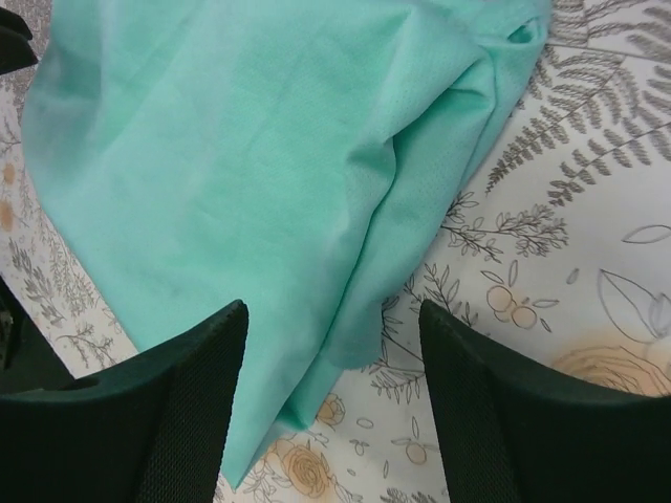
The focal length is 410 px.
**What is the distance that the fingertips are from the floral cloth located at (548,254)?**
7.8 cm

